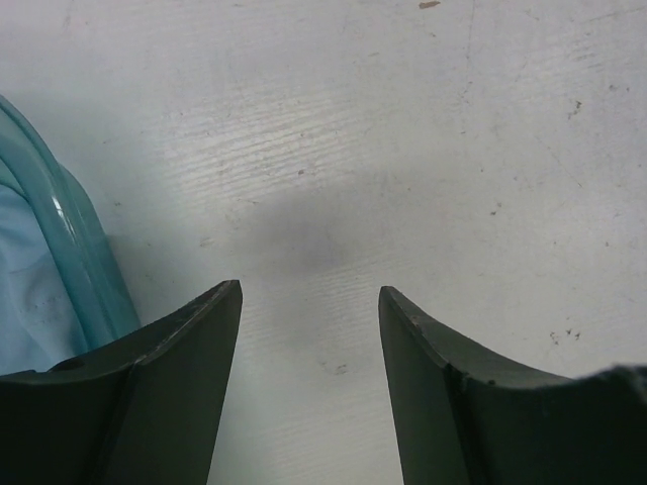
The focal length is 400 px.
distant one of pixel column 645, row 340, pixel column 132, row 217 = pixel column 645, row 340
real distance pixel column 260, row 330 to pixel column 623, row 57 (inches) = 11.2
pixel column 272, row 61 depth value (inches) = 9.0
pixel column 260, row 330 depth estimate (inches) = 10.0
